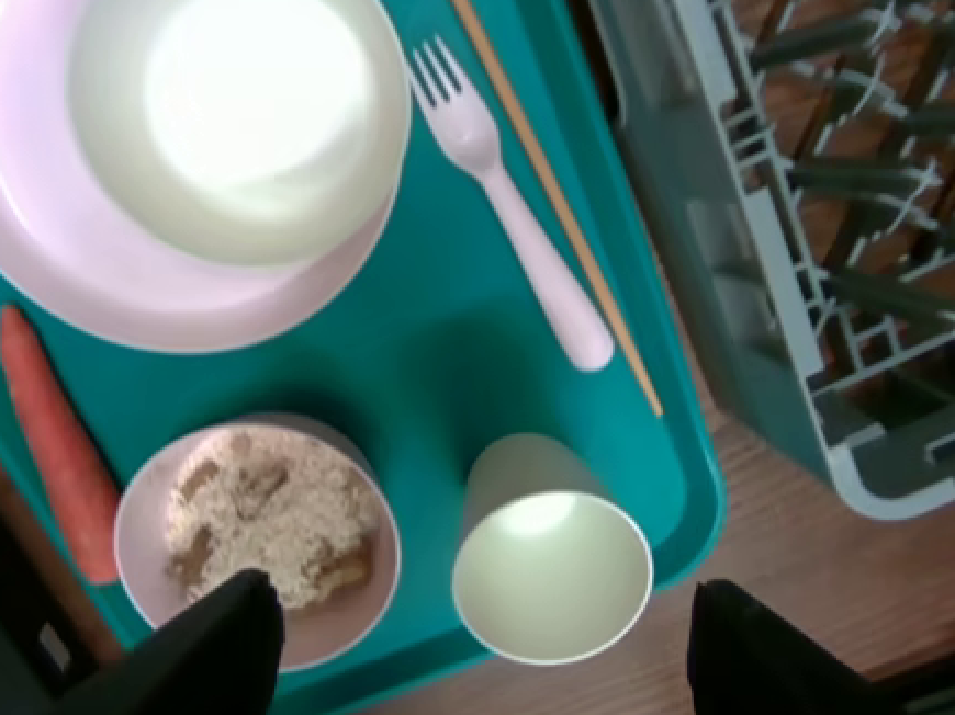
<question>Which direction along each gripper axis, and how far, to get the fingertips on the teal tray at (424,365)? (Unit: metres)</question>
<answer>left: 0.029; down: 0.078; forward: 0.225</answer>
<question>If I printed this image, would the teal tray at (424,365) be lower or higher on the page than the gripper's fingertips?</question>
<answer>higher</answer>
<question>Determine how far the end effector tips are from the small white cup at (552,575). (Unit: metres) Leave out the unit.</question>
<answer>0.215</answer>
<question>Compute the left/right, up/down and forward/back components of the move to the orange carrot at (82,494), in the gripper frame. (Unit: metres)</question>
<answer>left: 0.179; down: 0.121; forward: 0.183</answer>
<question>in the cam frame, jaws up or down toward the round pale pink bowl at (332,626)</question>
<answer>down</answer>
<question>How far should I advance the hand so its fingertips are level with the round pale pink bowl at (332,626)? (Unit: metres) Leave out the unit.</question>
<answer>0.168</answer>
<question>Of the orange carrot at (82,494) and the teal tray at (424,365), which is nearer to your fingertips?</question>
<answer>teal tray</answer>
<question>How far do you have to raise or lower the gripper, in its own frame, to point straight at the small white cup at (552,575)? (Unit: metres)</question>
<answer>down: 0.143</answer>
